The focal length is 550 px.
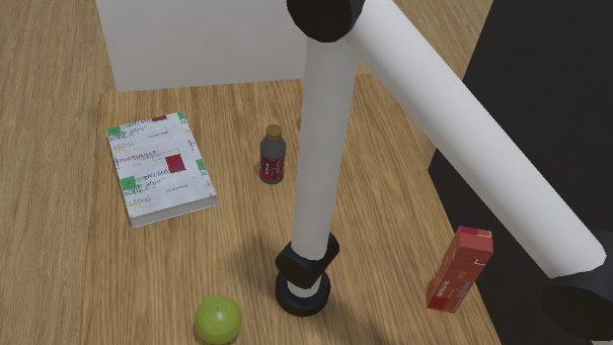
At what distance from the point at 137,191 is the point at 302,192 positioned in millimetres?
444

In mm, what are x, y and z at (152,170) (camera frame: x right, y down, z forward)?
(-304, -4, 1069)

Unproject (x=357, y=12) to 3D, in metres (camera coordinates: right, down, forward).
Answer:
(0.043, -0.140, 0.494)

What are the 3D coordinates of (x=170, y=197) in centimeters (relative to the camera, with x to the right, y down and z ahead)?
(-25.8, 4.8, 103.0)

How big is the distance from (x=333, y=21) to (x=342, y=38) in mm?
35

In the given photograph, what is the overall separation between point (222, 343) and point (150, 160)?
1.347 feet

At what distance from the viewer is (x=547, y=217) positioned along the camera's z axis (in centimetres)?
51.6

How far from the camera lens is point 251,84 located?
130.6 cm

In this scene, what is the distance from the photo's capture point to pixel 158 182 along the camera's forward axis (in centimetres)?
105.1

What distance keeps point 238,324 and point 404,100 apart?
0.497 metres

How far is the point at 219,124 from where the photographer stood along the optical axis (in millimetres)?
1211

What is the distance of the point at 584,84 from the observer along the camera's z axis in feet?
3.345

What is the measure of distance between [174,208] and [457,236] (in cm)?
50.7

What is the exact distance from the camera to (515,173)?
1.684ft

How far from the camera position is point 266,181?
3.638 ft

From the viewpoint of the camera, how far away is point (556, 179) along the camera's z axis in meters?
1.116

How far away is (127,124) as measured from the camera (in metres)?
1.144
